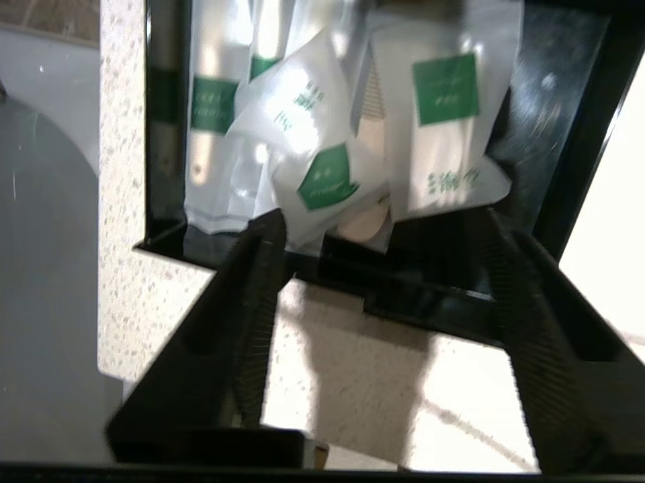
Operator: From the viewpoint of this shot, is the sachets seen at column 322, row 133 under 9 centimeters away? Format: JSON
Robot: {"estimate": false}
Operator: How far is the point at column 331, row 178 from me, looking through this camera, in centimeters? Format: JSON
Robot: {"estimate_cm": 21}
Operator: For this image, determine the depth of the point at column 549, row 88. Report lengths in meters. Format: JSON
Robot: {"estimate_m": 0.20}
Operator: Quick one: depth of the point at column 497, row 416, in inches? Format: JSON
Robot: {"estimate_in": 10}
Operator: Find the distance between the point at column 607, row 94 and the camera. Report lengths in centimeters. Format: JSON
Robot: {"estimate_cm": 17}
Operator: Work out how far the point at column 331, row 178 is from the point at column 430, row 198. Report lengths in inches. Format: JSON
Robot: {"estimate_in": 2}
